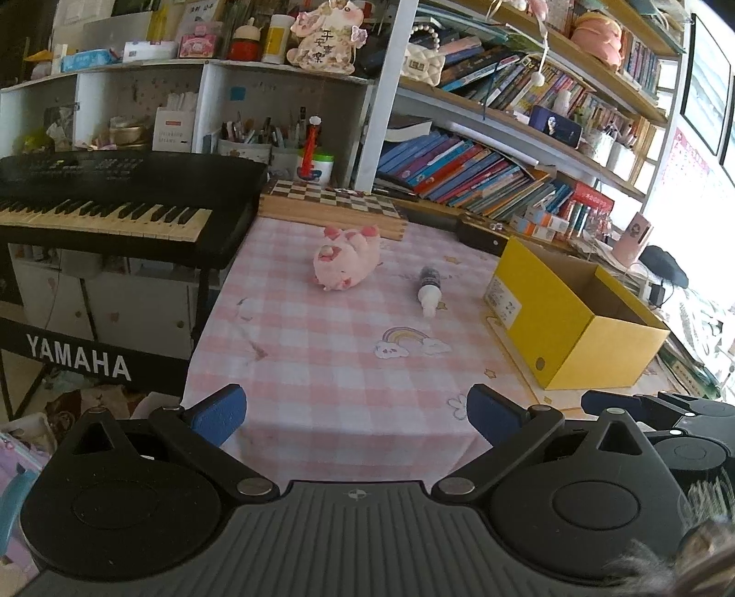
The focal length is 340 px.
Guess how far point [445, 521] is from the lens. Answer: ~50 mm
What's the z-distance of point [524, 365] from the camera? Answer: ~411 mm
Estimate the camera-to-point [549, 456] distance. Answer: ~80 mm
